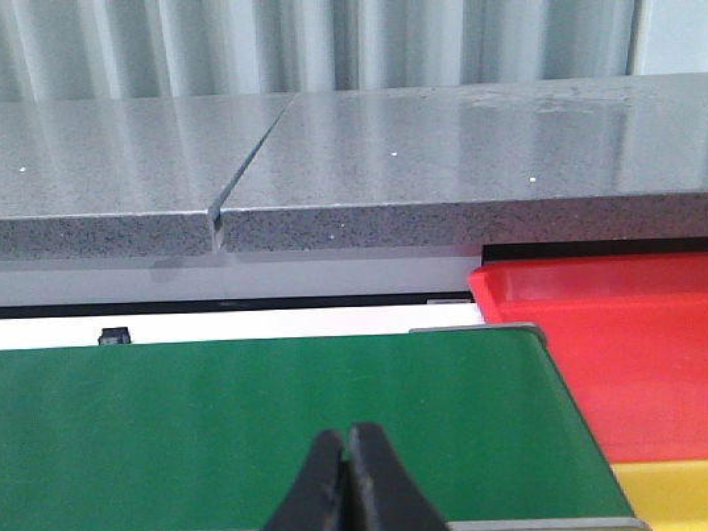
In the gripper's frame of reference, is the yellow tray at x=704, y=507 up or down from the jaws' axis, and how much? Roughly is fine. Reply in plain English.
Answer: Roughly 0.14m down.
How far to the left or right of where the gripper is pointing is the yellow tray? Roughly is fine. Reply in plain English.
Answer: 0.18m right, roughly.
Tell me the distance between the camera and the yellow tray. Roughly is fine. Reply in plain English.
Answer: Its depth is about 0.33m.
